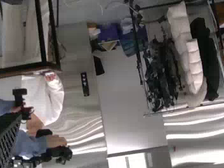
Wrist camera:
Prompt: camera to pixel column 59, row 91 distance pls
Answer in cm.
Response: about 220.0 cm

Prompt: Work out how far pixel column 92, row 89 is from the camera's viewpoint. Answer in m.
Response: about 3.905 m

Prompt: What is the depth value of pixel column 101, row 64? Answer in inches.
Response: about 200.9 in

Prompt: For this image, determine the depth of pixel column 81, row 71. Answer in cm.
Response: about 388.6 cm

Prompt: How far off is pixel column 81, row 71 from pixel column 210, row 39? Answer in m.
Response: about 1.927 m

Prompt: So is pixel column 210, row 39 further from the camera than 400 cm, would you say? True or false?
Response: false

